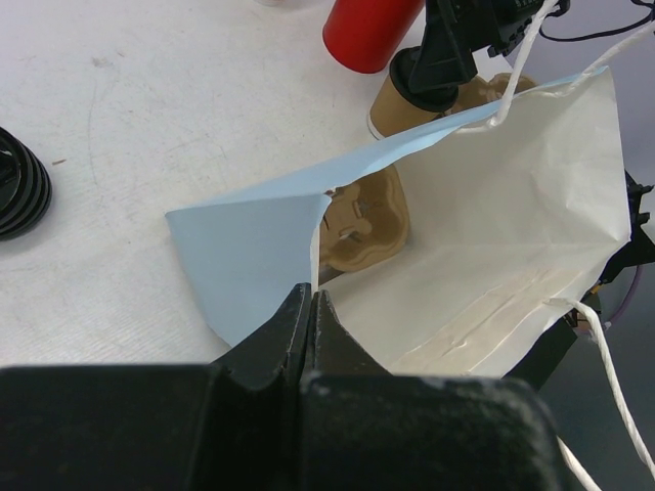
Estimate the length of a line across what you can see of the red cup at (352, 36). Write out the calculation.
True size ≈ 11.1 cm
Edge pixels: (323, 36), (403, 36)
Size in the image = 403 - 323 = 80 px
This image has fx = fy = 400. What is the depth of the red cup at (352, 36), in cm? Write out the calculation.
Distance = focal length * true size / size in the image = 400 * 11.1 / 80 = 55.5 cm
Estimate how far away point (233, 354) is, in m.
0.085
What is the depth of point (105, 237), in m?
0.371
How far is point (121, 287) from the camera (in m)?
0.362
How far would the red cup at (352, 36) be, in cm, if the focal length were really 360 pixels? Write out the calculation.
Distance = focal length * true size / size in the image = 360 * 11.1 / 80 = 50.0 cm
